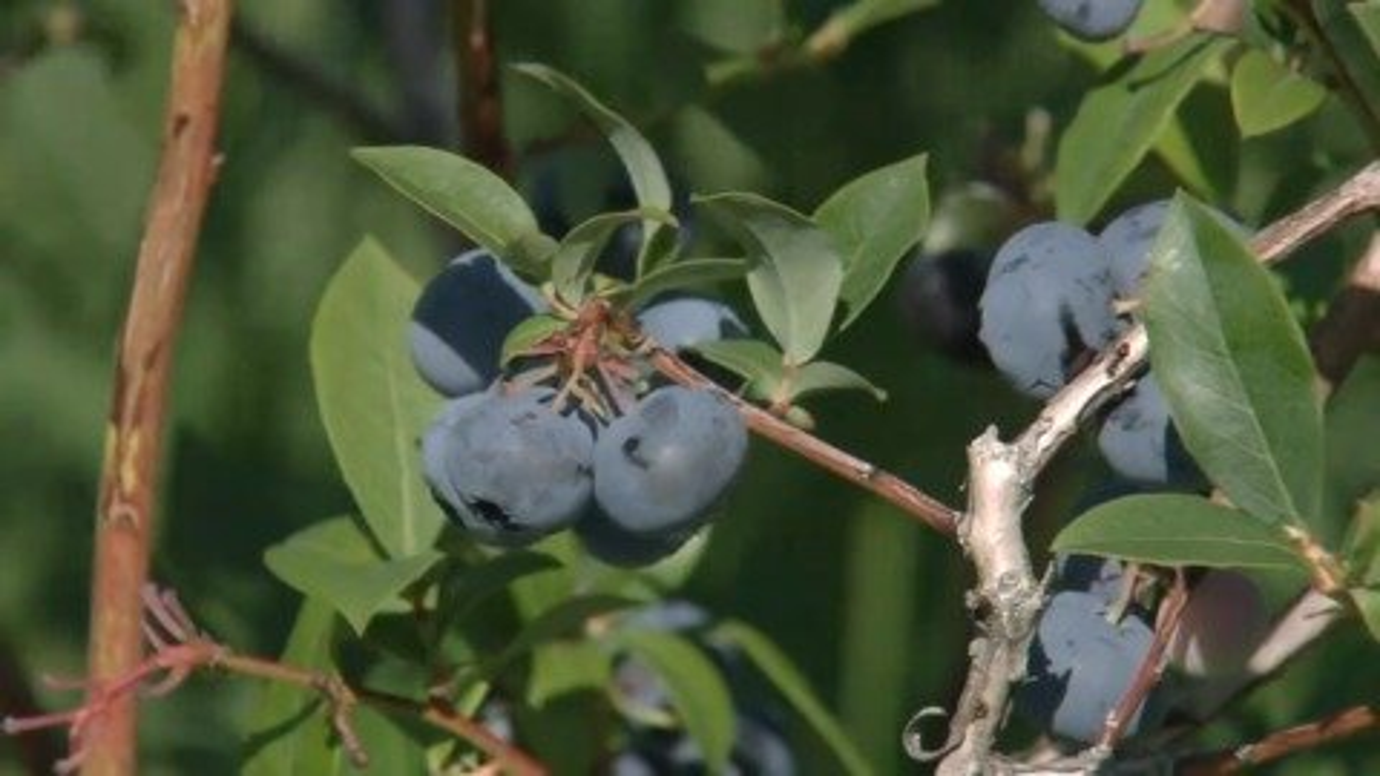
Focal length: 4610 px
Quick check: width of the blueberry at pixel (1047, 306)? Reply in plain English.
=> It measures about 0.5 in.
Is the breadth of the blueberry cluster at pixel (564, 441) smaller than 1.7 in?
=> Yep.
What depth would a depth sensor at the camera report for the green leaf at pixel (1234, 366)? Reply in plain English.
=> I'd say 13.8 in.
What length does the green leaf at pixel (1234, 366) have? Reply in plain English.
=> Probably 1.0 in.
